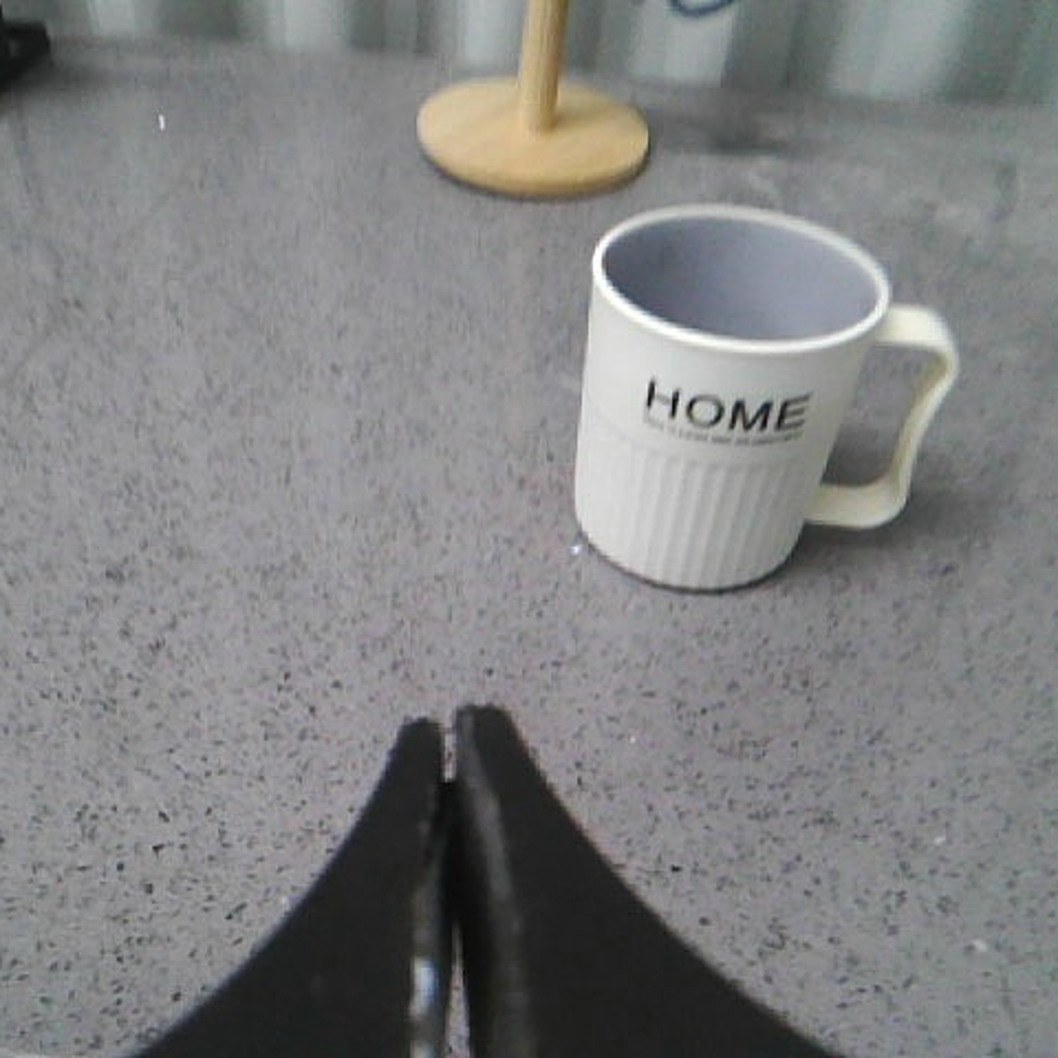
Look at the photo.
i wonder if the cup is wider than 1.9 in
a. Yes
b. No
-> a
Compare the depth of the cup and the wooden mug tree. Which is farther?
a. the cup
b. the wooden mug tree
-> b
